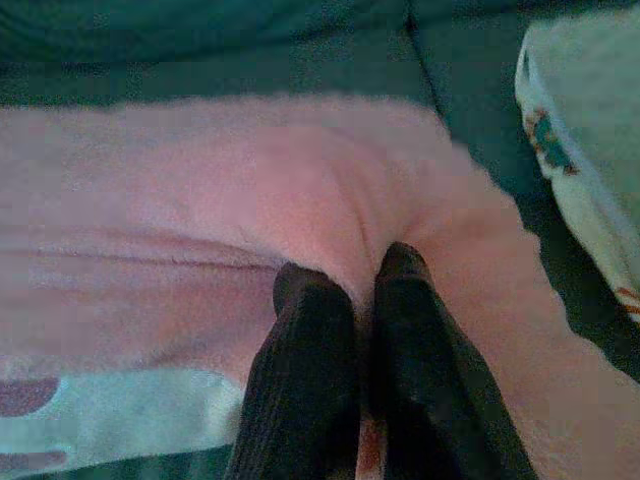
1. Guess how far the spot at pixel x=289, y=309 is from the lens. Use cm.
6.9 centimetres
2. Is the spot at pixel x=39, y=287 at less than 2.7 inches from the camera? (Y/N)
N
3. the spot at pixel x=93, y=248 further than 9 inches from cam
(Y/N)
N
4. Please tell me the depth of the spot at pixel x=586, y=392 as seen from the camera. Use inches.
3.4 inches
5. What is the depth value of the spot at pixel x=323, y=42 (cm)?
43.5 centimetres
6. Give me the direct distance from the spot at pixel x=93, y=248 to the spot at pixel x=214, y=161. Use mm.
43 millimetres
